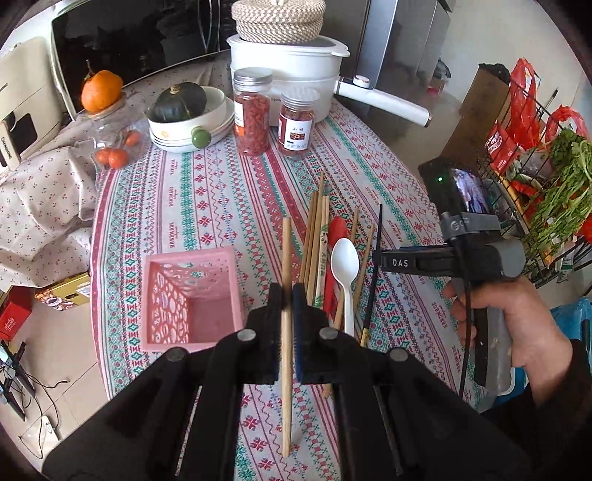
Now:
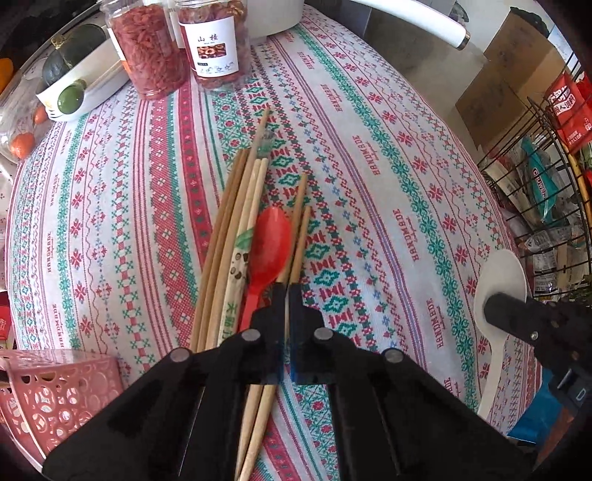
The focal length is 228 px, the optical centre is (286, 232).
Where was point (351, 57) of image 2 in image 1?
[360, 139]
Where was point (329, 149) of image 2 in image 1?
[354, 193]
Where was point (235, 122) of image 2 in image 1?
[306, 177]
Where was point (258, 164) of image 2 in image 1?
[325, 198]
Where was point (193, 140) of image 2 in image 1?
[285, 183]
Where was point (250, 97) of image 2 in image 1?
[311, 164]
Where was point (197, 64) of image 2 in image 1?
[287, 141]
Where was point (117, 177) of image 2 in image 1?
[238, 196]
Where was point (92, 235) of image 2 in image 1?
[223, 225]
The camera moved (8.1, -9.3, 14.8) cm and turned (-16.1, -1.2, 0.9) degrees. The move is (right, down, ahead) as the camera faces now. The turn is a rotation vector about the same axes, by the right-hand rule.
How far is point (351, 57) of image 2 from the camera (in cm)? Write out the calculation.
Match in image 1: (360, 139)
Lens distortion: too large to triangulate
Depth by eye: about 21.2 cm
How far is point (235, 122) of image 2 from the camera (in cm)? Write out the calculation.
Match in image 1: (306, 177)
Lens distortion: too large to triangulate
Depth by eye: about 17.2 cm
